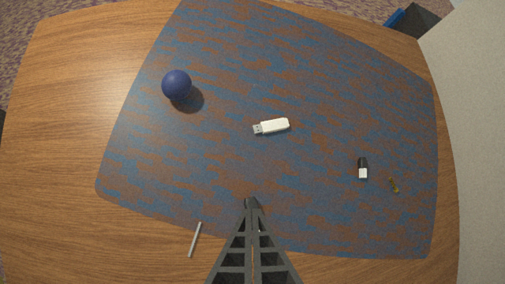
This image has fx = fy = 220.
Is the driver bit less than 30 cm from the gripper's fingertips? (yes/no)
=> yes
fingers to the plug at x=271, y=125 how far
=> ~19.3 cm
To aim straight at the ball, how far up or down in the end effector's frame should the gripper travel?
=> up by 5.6 cm
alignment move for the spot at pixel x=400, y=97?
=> right by 31.6 cm, up by 2.6 cm
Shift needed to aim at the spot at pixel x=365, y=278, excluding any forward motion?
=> right by 18.9 cm, down by 22.8 cm
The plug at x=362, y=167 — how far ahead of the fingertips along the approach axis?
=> ~17.2 cm
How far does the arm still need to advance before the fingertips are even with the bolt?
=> ~16.9 cm
